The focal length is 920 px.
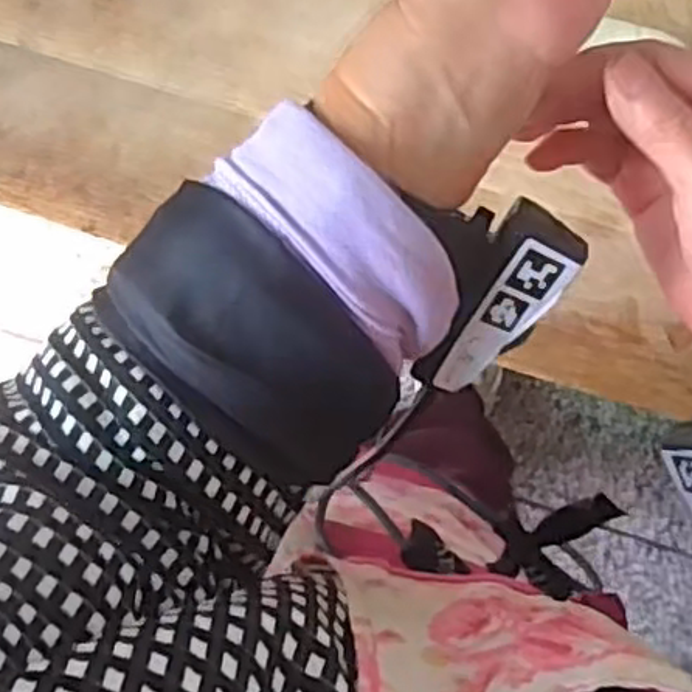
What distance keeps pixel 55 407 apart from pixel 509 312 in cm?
15.0

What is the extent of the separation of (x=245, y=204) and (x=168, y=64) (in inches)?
12.69

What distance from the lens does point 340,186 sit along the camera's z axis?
0.273 metres

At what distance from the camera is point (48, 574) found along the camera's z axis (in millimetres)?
240

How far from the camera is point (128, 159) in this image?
0.560 meters

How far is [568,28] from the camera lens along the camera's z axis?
281mm

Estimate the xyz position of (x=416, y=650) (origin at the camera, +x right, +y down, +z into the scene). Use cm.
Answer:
(1.8, 7.7, 26.5)

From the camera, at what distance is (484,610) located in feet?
0.943

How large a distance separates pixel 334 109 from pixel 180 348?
0.296ft

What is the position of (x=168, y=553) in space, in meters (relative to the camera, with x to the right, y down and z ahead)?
(-0.052, 0.057, 0.280)

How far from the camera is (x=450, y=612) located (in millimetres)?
287

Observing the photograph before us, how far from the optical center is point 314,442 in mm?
305

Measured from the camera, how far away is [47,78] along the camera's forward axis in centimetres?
56.1

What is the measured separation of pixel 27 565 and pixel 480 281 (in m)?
0.162

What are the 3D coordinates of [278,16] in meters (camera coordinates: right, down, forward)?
(-0.044, -0.215, 0.569)

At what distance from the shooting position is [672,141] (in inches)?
11.75
